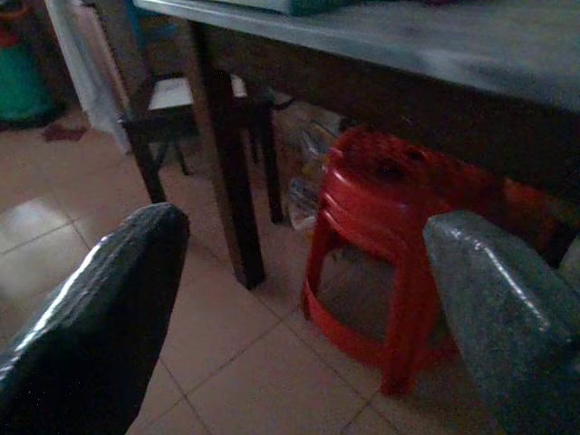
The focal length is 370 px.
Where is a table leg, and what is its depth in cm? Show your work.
Location: (216, 120)
Opposite edges: (206, 155), (242, 147)
Size in the image = sqrt((242 - 206)**2 + (155 - 147)**2) = 37 px
Physical size ~ 7.3 cm
Distance = focal length * physical size / size in the image = 370 * 7.3 / 37 = 73.0 cm
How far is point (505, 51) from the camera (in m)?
0.239
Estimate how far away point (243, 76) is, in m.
0.529
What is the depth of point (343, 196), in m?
0.597
